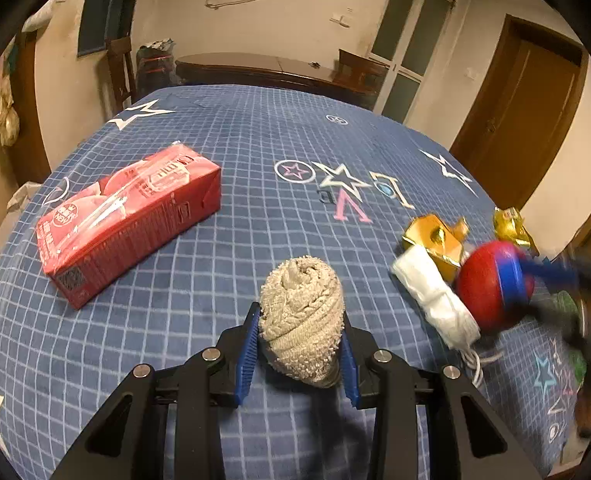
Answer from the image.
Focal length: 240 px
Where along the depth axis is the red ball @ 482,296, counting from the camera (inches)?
4.9

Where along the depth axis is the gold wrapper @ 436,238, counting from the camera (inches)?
6.1

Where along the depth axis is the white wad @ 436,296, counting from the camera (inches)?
5.2

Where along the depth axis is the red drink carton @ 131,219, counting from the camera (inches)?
3.9

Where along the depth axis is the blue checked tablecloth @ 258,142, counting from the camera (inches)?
9.7

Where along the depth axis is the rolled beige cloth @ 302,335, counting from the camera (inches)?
3.4

